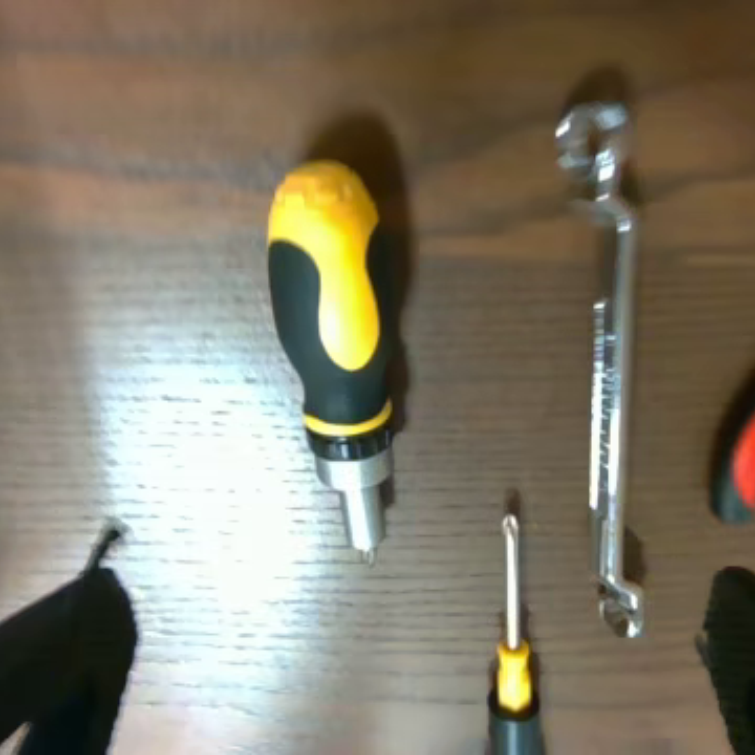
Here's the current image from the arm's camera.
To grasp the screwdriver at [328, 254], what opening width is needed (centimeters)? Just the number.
2.4
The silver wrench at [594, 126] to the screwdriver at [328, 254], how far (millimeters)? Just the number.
76
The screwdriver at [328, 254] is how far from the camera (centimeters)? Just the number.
15.6
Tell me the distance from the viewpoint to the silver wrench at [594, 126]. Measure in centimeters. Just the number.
17.3
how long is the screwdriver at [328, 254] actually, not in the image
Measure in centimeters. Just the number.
8.6
